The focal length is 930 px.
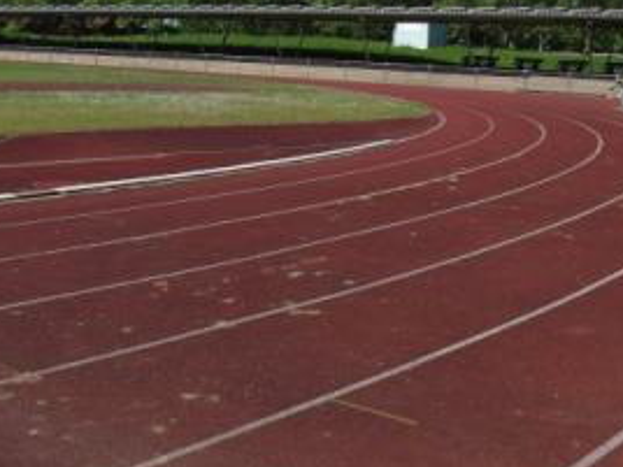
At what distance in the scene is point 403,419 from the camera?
6.32 m

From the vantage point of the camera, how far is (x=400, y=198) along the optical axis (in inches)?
609

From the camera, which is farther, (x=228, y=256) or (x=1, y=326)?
(x=228, y=256)

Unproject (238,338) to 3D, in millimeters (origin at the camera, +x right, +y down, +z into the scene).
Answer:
(-607, 868, 7994)

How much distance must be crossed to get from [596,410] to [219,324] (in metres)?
3.36

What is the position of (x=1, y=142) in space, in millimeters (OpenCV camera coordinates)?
(-6944, -2063, 21304)

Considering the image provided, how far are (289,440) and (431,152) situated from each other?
17104 millimetres

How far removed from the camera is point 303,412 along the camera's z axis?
21.1 ft

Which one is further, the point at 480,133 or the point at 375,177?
the point at 480,133

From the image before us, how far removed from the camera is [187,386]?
6.85 meters

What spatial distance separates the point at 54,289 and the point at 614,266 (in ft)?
20.6

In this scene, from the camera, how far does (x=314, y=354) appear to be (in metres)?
7.59

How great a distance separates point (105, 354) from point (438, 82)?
50170mm

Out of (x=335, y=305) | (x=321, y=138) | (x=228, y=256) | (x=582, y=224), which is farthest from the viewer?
(x=321, y=138)

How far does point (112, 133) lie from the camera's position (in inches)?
939

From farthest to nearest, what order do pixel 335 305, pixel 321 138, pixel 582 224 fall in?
pixel 321 138 > pixel 582 224 > pixel 335 305

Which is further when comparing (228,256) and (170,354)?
(228,256)

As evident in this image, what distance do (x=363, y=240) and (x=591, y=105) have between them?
3142 cm

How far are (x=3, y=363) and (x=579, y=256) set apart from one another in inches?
273

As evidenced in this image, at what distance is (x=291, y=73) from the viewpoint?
6251 centimetres

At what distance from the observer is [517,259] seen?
11158 mm

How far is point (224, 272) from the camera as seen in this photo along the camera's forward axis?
10217mm

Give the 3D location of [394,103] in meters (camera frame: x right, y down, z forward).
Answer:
(3.64, -5.73, 40.63)
